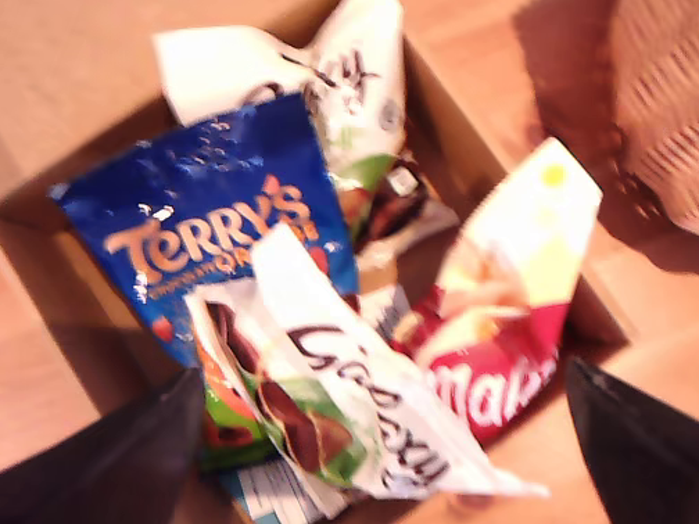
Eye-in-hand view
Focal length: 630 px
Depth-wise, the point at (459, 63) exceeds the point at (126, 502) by 23.2 centimetres.
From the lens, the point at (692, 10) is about 23.3 centimetres away.
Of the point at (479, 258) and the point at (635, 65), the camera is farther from the point at (635, 65).
